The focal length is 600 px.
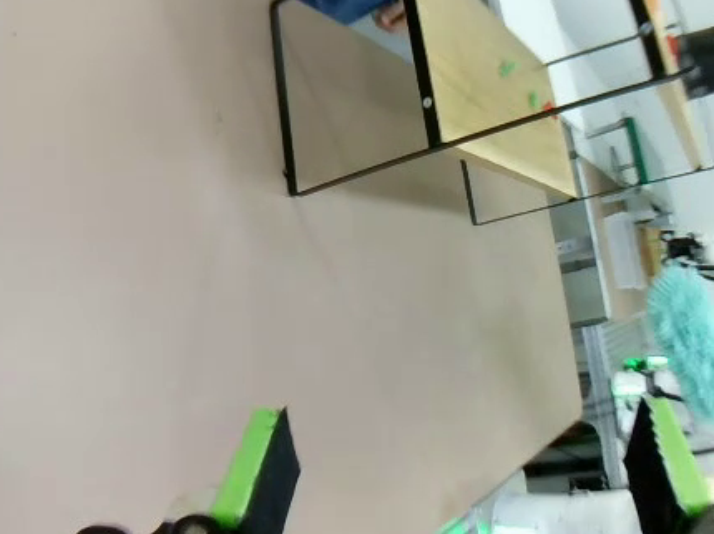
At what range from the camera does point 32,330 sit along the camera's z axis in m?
0.32

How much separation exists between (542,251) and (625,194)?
1.42m

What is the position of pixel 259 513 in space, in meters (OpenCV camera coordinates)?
(-0.020, 0.048, 0.110)

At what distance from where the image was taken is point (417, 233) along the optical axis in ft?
2.39

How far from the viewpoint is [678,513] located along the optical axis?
0.09 m

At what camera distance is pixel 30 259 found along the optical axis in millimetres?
331

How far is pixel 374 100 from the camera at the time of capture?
0.70 m

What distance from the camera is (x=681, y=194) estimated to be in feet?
10.35

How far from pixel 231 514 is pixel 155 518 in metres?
0.31

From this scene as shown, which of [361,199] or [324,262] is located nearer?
[324,262]

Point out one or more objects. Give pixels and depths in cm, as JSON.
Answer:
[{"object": "shelf", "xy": [503, 90], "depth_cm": 59.8}]

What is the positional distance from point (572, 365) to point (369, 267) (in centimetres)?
69.3

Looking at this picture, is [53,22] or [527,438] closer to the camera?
[53,22]

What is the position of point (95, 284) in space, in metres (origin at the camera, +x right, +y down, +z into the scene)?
(-0.170, 0.012, 0.366)

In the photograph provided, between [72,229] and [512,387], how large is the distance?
694 millimetres

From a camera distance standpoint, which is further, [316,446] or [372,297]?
[372,297]

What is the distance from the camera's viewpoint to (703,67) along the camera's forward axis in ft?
1.83

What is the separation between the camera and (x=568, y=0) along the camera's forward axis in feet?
7.82
